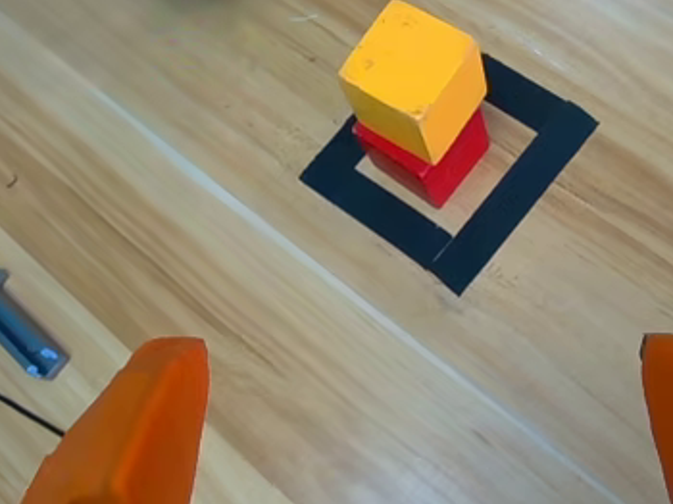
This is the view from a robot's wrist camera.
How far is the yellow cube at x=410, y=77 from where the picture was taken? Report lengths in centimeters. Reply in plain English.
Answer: Relative to the camera, the yellow cube at x=410, y=77 sits at a depth of 28cm.
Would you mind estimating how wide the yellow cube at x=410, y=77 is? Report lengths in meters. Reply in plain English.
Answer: The yellow cube at x=410, y=77 is approximately 0.05m in width.
